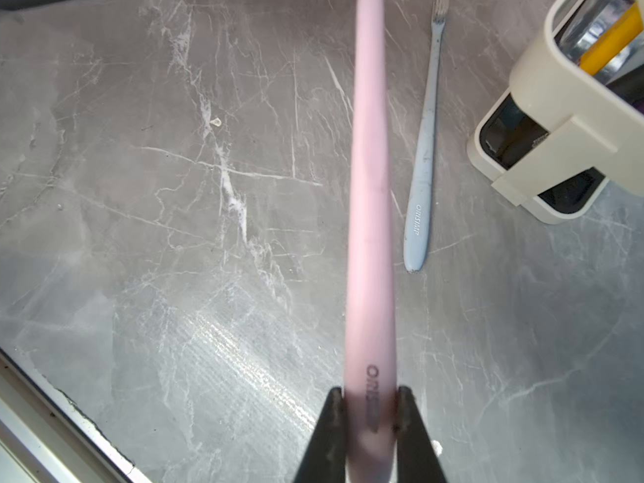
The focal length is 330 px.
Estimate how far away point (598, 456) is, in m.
0.195
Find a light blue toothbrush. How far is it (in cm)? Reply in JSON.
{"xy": [421, 187], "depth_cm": 21.9}
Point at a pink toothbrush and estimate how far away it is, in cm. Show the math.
Pixel: (368, 341)
Opposite edges: (349, 214), (391, 214)
Size in the image = 391 − 349 = 42 px
Physical size ≈ 1.2 cm
Depth = focal length × physical size ÷ size in the image = 330 × 1.2 ÷ 42 = 9.4 cm
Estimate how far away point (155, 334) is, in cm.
22.1
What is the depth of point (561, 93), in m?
0.123
